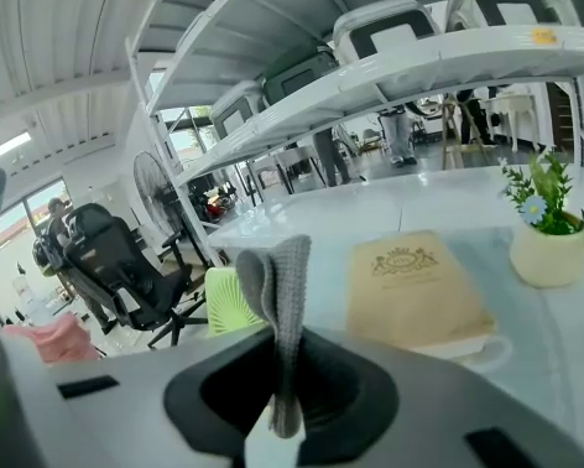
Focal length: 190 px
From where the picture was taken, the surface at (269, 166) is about 218.7 cm away.
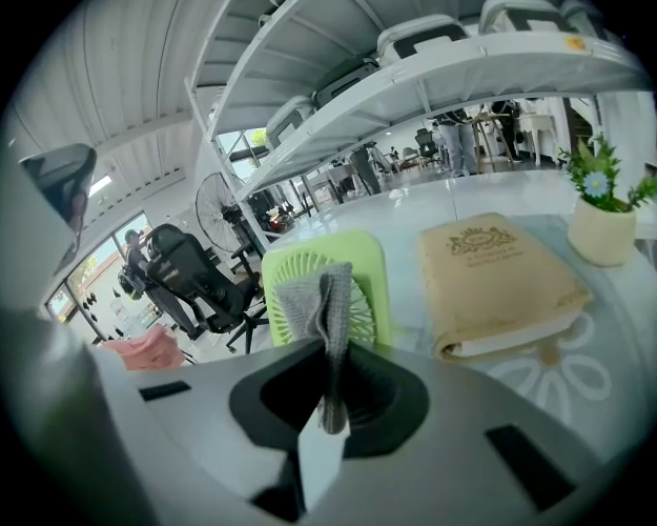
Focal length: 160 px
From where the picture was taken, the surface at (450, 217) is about 34.7 cm away.
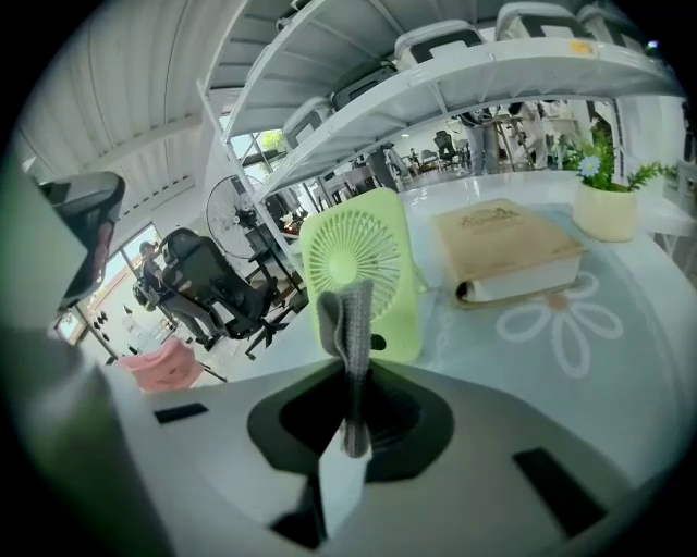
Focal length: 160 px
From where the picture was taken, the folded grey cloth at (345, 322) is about 9.6 cm away.
